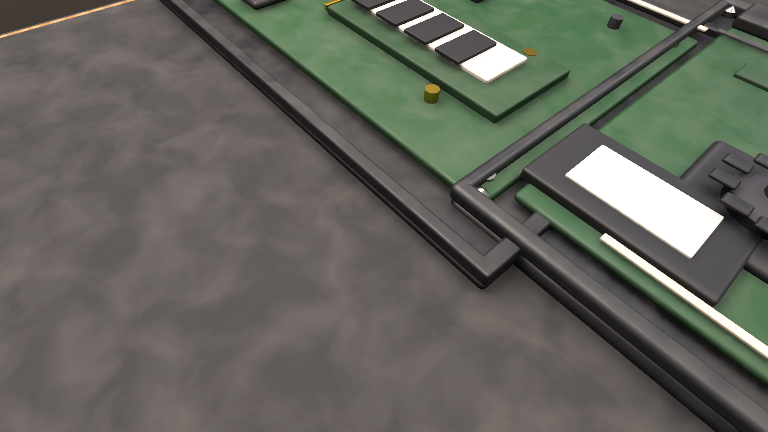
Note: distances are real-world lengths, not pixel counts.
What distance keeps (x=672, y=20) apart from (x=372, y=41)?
1.420 feet

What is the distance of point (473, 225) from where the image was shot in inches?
14.28

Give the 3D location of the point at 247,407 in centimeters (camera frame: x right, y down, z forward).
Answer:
(-8.9, 12.5, 27.5)

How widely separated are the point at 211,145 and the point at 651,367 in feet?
1.379

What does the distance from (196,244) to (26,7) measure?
5.071 feet

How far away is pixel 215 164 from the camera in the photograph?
409 mm

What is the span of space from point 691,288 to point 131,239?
1.427 ft

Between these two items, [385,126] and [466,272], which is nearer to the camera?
[466,272]

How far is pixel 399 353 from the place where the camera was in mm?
301

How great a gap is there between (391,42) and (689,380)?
1.379 ft

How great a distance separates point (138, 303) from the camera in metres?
0.317

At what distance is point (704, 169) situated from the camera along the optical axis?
0.377 meters

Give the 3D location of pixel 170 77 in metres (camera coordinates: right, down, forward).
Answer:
(-0.249, -0.161, 0.492)

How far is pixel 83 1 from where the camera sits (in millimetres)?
1424

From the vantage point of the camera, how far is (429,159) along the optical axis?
0.389m

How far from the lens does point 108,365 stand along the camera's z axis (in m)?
0.288

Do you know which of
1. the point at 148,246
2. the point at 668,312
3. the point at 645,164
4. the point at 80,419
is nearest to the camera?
the point at 80,419

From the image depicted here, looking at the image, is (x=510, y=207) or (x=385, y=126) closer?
(x=510, y=207)

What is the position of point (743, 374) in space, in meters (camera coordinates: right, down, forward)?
(0.244, 0.107, 0.286)

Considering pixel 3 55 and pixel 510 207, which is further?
pixel 3 55

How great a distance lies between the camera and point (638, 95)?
1.575 feet

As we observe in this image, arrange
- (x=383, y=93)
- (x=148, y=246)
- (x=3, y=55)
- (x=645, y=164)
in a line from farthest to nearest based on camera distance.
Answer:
1. (x=3, y=55)
2. (x=383, y=93)
3. (x=645, y=164)
4. (x=148, y=246)

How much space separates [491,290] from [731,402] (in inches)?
6.23
